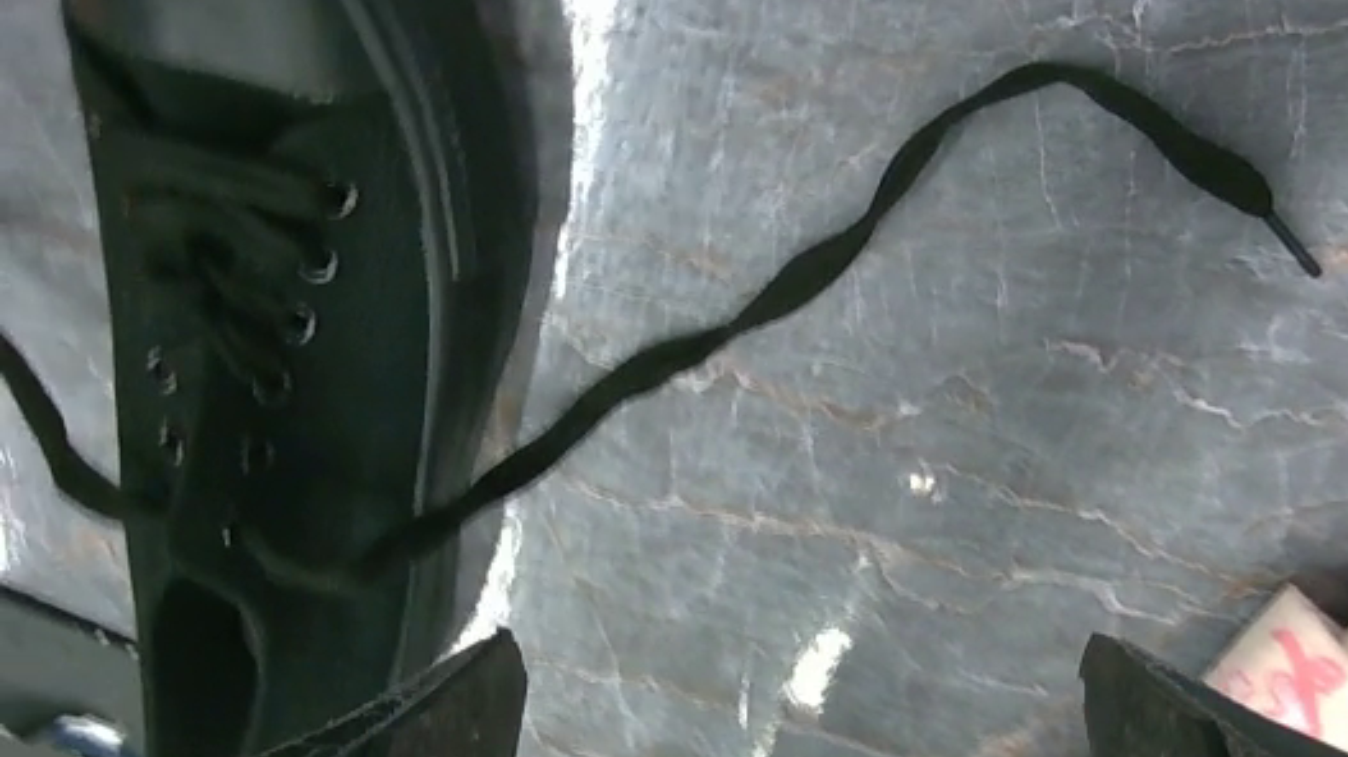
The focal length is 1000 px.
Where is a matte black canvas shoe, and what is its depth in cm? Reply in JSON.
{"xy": [315, 162], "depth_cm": 19.5}
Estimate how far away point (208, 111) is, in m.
0.19
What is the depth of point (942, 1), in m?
0.20
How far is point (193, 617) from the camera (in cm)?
24.9
